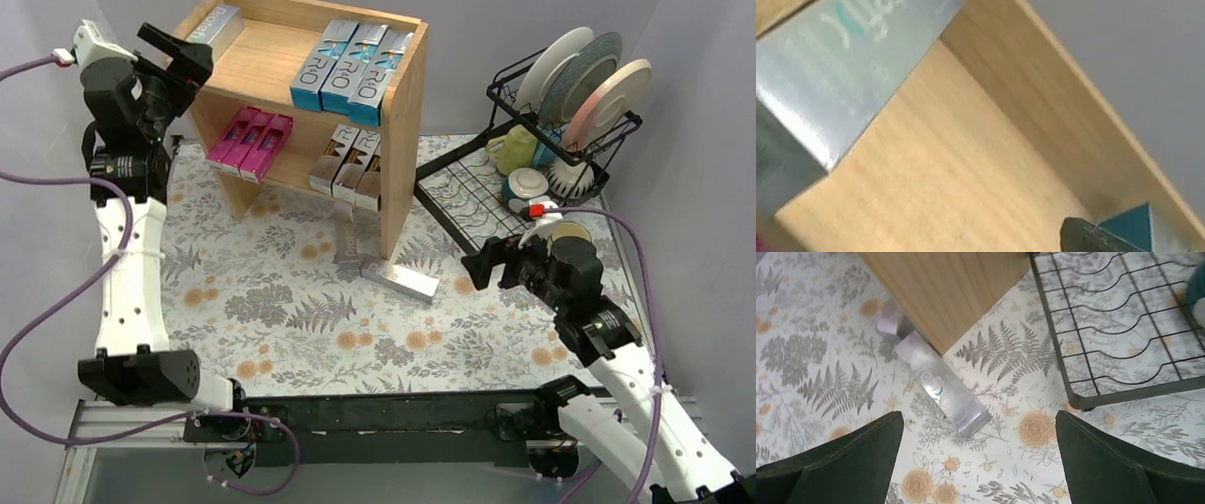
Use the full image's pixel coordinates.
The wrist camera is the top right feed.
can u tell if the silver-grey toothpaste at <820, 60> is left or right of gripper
Left

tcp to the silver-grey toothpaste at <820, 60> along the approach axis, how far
5.7cm

